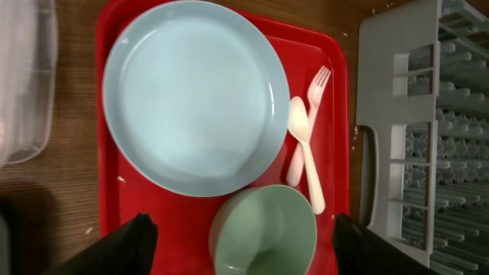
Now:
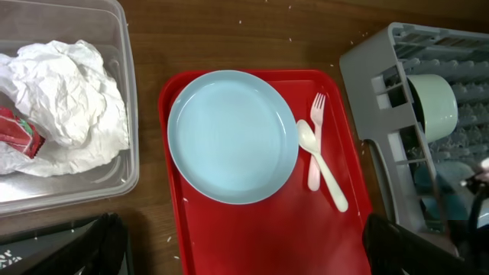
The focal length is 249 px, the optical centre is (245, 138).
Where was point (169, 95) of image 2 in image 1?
[116, 21]
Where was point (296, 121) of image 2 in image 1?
[291, 97]
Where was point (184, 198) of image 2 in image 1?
[120, 178]
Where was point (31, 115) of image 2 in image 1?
out of view
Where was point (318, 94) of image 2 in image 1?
[323, 68]
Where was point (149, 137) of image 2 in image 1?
[75, 81]
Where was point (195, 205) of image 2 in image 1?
[136, 187]
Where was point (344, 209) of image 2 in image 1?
[320, 211]
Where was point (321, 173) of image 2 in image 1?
[304, 167]
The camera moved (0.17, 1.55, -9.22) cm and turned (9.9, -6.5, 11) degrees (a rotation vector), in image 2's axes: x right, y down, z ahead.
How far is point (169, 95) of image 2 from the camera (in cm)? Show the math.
Same point in image 1: (116, 21)
Lens distortion: small
Without the rotation = (116, 21) rotated by (-9.9, 6.5, -11) degrees = (142, 95)
Shift in x = 142 - 169 = -27 px
Pixels from centre = 142 - 245 = -103 px
Depth = (focal length * move right - pixels from centre * move ahead) / shift = (249 * 0.17 - (-103) * (-9.22)) / (-27) = (42.33 - 949.66) / (-27) = -907.33 / (-27) = 33.6 cm
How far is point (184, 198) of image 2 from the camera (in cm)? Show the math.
Same point in image 1: (120, 178)
Lens distortion: small
Without the rotation = (120, 178) rotated by (-9.9, 6.5, -11) degrees = (162, 242)
Shift in y = 242 - 198 = 44 px
Pixels from centre = 242 - 138 = 104 px
Depth = (focal length * move down - pixels from centre * move ahead) / shift = (249 * 1.55 - 104 * (-9.22)) / 44 = (385.95 - (-958.88)) / 44 = 1344.83 / 44 = 30.6 cm
